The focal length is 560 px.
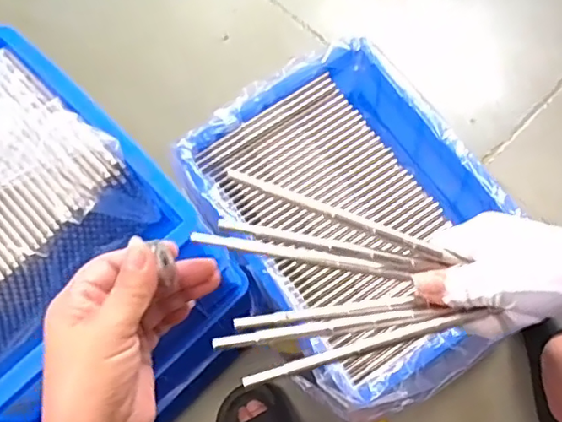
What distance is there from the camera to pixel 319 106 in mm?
766

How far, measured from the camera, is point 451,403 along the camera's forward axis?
76.3cm

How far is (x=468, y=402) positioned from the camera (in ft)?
2.50

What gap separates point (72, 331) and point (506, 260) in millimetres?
258

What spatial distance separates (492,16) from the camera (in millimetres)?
966

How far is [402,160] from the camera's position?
0.83 metres

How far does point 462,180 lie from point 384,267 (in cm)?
39.9

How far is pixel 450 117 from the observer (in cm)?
95.0

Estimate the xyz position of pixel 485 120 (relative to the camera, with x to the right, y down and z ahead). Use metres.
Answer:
(0.349, -0.152, 0.940)

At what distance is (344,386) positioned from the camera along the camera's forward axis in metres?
0.59

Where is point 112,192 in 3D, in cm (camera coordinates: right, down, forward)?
(-15.0, -1.5, 52.8)

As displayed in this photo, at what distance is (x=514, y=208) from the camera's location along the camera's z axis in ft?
2.19

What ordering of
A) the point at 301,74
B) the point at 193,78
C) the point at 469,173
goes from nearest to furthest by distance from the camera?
the point at 469,173 < the point at 301,74 < the point at 193,78

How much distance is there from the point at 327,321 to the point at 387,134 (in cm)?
54.7

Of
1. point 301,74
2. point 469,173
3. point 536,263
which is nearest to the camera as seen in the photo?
point 536,263

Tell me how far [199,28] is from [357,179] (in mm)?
510

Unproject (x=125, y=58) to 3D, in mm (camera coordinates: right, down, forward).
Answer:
(-272, -266, 1062)

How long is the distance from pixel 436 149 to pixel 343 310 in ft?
1.45

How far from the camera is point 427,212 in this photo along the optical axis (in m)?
0.70

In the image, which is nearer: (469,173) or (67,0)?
(469,173)

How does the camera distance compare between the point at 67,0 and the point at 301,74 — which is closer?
the point at 301,74

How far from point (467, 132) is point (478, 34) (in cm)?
17.3
